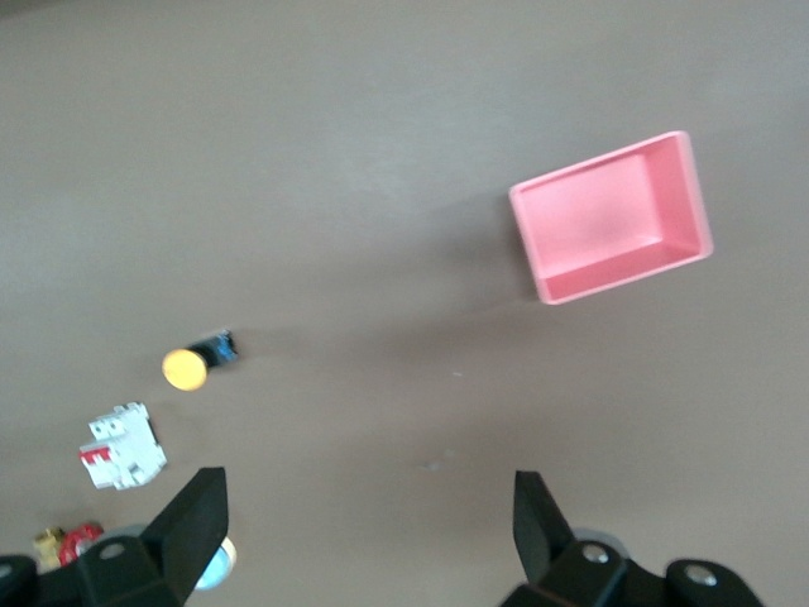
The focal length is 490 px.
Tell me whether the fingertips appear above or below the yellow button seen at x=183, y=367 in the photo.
The fingertips appear below the yellow button seen at x=183, y=367 in the photo.
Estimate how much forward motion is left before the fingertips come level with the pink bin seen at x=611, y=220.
32.2 centimetres from the fingertips.
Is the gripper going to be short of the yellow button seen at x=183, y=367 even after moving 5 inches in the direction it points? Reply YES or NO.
YES
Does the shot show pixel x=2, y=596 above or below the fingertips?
In the shot, pixel x=2, y=596 is below the fingertips.
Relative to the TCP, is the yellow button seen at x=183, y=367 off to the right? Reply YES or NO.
NO
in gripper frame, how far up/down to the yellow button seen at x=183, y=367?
In gripper coordinates, the vertical correction needed to align with the yellow button seen at x=183, y=367 is 3.0 centimetres down.
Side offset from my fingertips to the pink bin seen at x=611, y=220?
21.1 centimetres to the right to line up with the pink bin seen at x=611, y=220.
